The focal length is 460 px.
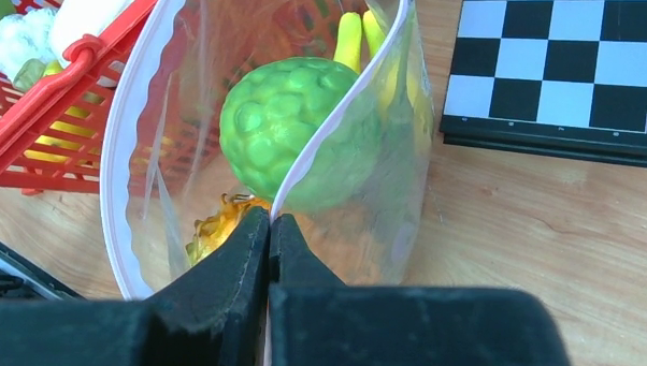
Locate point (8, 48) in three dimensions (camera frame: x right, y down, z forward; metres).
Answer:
(-0.290, -0.123, 0.395)

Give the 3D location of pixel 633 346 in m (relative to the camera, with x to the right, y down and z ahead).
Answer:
(0.223, 0.117, 0.353)

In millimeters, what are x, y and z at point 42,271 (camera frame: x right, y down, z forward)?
(-352, 111, 554)

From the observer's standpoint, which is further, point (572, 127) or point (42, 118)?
point (572, 127)

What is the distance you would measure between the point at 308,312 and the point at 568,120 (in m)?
0.383

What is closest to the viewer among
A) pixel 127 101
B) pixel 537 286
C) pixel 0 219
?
pixel 127 101

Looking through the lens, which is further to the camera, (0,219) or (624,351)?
(0,219)

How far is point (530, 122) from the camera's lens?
371 millimetres

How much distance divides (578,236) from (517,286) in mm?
61

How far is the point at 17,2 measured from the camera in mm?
487

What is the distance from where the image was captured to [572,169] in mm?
389

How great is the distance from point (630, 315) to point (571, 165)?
11.8cm

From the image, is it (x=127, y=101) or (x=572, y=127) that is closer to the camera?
(x=127, y=101)

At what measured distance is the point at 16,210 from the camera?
589 mm

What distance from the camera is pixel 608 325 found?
360 millimetres

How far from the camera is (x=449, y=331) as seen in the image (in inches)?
1.34

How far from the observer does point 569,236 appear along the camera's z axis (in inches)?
14.97

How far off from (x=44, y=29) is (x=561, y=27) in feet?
1.459

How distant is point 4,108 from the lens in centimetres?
39.0

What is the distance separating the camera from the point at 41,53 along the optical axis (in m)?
0.386

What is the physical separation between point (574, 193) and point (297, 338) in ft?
1.333

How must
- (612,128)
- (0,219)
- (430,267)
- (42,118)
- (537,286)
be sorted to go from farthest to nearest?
(0,219) > (430,267) > (537,286) > (612,128) > (42,118)

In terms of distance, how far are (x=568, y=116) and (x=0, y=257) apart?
66.5 centimetres
